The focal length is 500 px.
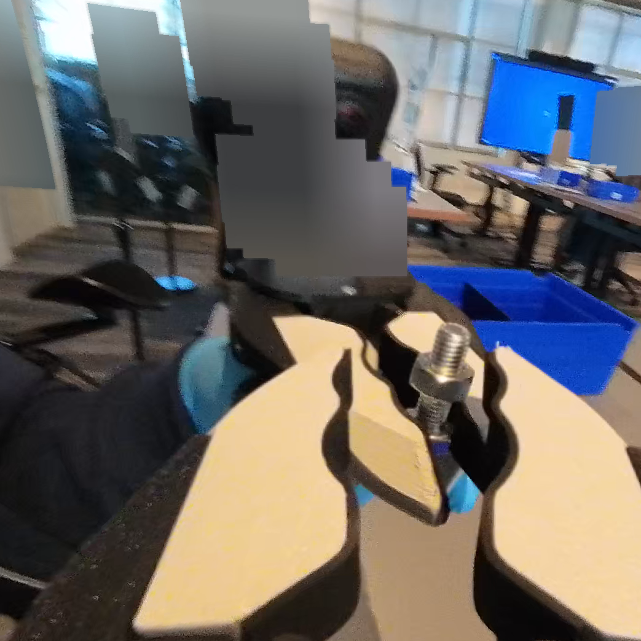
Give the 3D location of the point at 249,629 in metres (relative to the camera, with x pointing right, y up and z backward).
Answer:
(-0.008, -0.040, -0.061)

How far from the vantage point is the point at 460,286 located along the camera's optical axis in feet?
2.306

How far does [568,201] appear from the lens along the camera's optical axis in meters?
3.282

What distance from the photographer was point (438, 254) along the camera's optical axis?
444.0cm

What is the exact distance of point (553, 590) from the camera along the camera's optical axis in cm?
5.9

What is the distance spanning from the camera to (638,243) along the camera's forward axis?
241.3 centimetres

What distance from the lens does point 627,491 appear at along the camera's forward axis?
0.072 m

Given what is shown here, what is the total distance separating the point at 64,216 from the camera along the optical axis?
4238 millimetres

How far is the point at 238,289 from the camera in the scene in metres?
0.205

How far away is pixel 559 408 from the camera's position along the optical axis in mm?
94
